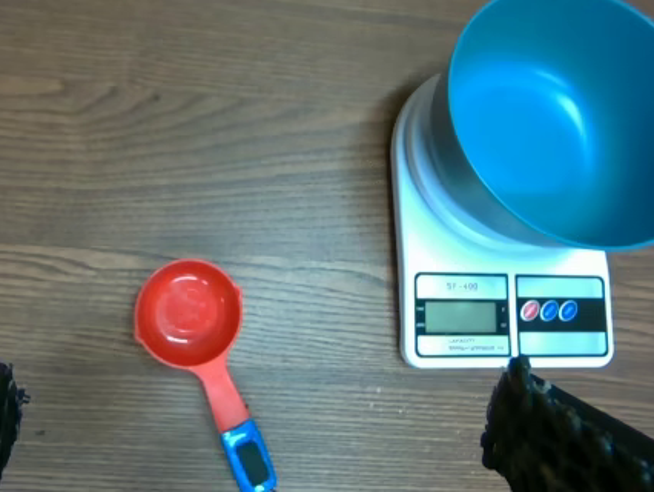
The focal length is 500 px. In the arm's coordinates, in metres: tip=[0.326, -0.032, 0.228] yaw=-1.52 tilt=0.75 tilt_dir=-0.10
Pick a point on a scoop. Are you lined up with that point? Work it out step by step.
Scoop: pixel (188, 306)
Going straight down, the gripper lands at: (210, 370)
Error right in the image ≈ -0.014 m
Error up in the image ≈ 0.038 m
Image right, in the arm's axes = (cos(yaw), sin(yaw)) = (cos(-1.52), sin(-1.52)) = (0.051, -0.999)
Image up, in the arm's axes = (-sin(yaw), cos(yaw)) = (0.999, 0.051)
Move = error right * image right + error up * image up = -0.014 * (0.051, -0.999) + 0.038 * (0.999, 0.051) = (0.037, 0.016) m
Target = tip + move = (0.326, -0.032) + (0.037, 0.016) = (0.363, -0.016) m
Distance to move = sqrt(0.037^2 + 0.016^2) = 0.040 m
Lined up (within 0.02 m)? 0.040 >= 0.02, so no
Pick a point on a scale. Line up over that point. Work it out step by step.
Scale: pixel (504, 299)
Going straight down, the gripper lands at: (210, 370)
Error right in the image ≈ 0.198 m
Error up in the image ≈ 0.047 m
Image right, in the arm's axes = (cos(yaw), sin(yaw)) = (cos(-1.52), sin(-1.52)) = (0.051, -0.999)
Image up, in the arm's axes = (-sin(yaw), cos(yaw)) = (0.999, 0.051)
Move = error right * image right + error up * image up = 0.198 * (0.051, -0.999) + 0.047 * (0.999, 0.051) = (0.057, -0.195) m
Target = tip + move = (0.326, -0.032) + (0.057, -0.195) = (0.383, -0.227) m
Distance to move = sqrt(0.057^2 + (-0.195)^2) = 0.203 m
Lined up before the move (within 0.02 m)? 0.203 >= 0.02, so no
